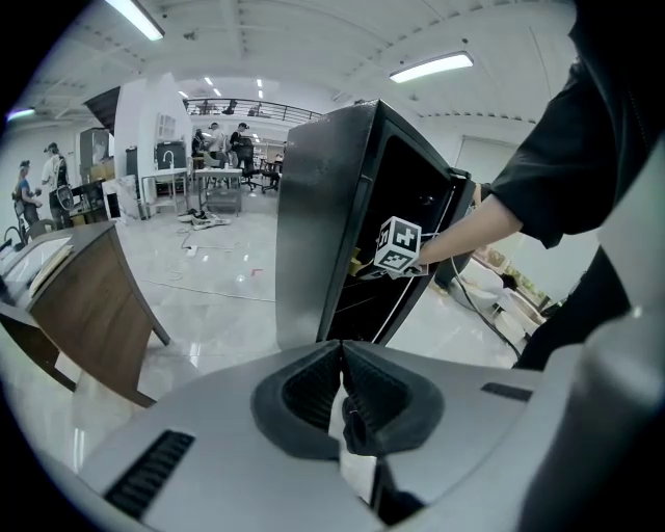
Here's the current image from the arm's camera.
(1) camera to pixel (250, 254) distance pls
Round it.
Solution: Around 160 cm
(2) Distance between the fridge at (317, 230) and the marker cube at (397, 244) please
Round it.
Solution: Around 15 cm
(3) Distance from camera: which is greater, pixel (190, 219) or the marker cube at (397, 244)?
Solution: Pixel (190, 219)
